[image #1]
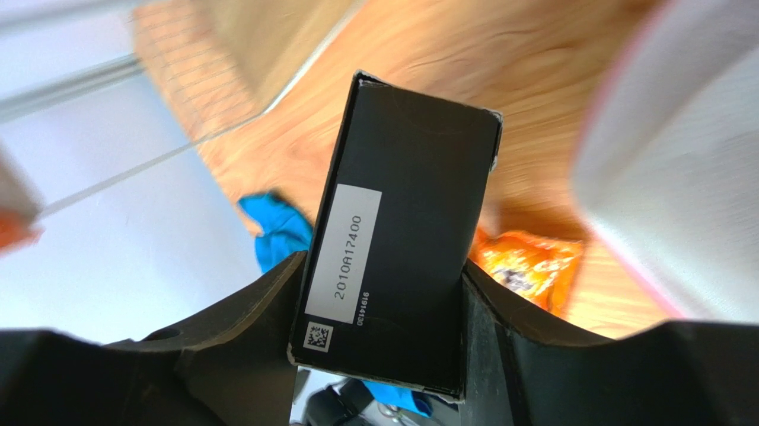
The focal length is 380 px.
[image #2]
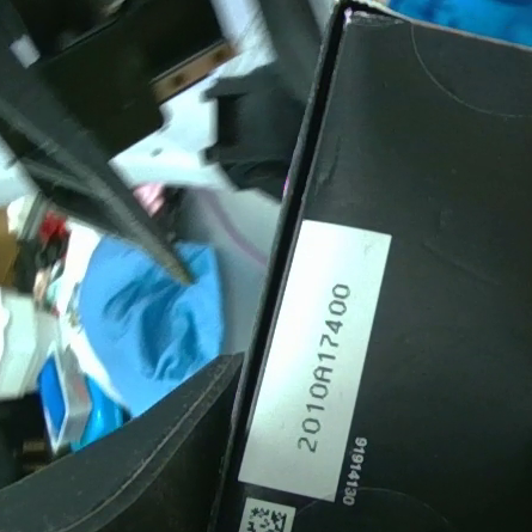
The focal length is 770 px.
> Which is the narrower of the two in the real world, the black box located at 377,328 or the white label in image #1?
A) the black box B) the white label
B)
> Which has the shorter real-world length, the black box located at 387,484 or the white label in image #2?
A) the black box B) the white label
B)
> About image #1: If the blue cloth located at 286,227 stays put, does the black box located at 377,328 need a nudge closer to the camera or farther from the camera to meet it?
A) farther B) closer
A)
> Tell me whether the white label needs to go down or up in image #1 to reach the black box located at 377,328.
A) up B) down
B)
